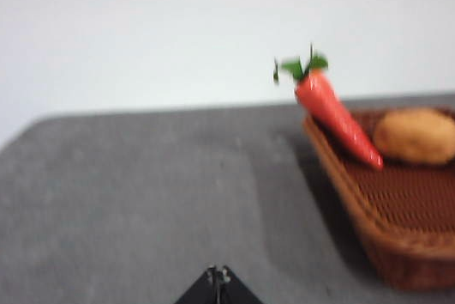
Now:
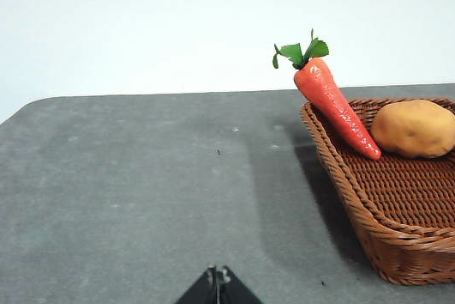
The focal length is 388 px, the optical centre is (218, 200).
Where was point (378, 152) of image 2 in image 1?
[380, 161]
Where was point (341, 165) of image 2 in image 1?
[343, 174]
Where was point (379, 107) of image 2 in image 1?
[380, 117]
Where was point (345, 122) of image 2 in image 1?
[347, 132]
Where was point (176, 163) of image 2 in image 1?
[180, 176]
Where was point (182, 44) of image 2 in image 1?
[185, 60]
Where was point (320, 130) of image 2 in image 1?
[321, 140]
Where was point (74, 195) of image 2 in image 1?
[79, 209]
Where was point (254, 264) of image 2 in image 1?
[258, 274]
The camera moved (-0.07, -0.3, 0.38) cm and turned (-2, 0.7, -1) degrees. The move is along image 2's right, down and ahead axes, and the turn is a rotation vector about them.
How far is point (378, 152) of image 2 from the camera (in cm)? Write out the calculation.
Same point in image 1: (380, 161)
Lens distortion: small
With the camera's turn undone = (380, 161) rotated by (2, -0.7, 1) degrees = (376, 150)
Parallax in x = 376 - 378 = -2 px, too small to triangulate
Depth ~ 45.1 cm
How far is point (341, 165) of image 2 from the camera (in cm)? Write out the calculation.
Same point in image 1: (343, 174)
Lens distortion: small
With the camera's turn undone = (343, 174) rotated by (2, -0.7, 1) degrees = (339, 163)
Parallax in x = 339 - 341 = -2 px, too small to triangulate
Depth ~ 33.4 cm
